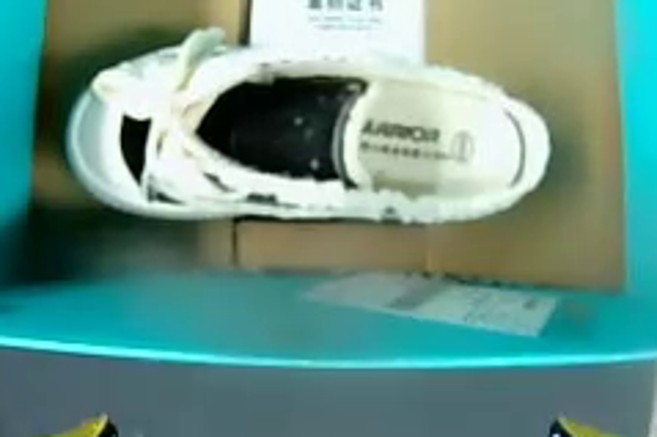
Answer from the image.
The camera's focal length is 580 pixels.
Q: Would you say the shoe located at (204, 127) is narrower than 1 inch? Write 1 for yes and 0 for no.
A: 0
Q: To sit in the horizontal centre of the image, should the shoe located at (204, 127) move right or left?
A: right
